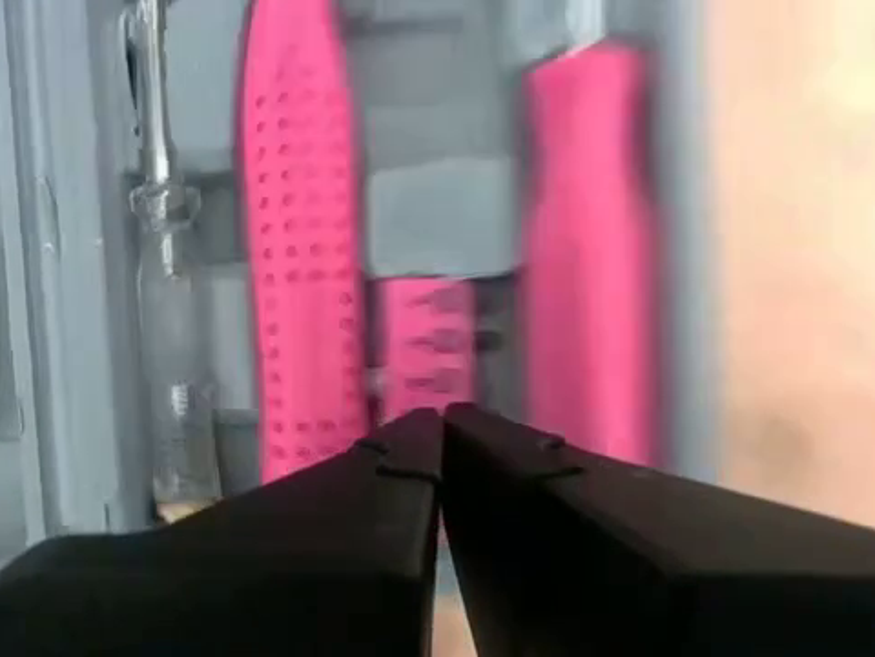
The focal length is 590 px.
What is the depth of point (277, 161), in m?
0.108
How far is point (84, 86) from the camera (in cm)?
11.6
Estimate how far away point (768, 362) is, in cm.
13.0
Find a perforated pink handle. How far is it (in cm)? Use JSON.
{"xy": [296, 93], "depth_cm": 10.9}
